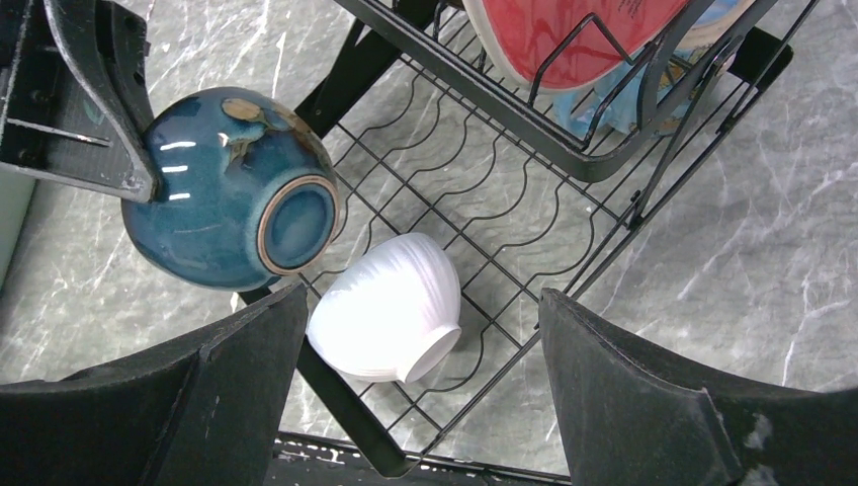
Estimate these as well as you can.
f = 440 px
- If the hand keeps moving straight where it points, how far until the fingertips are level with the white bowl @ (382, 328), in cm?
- about 5.5 cm
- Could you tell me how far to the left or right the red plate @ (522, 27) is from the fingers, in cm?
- right: 2.8 cm
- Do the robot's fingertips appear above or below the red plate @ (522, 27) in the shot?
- below
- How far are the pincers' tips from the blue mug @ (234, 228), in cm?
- about 12.2 cm
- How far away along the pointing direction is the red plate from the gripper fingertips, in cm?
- about 3.3 cm
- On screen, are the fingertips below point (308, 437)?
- no
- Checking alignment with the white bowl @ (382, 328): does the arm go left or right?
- left
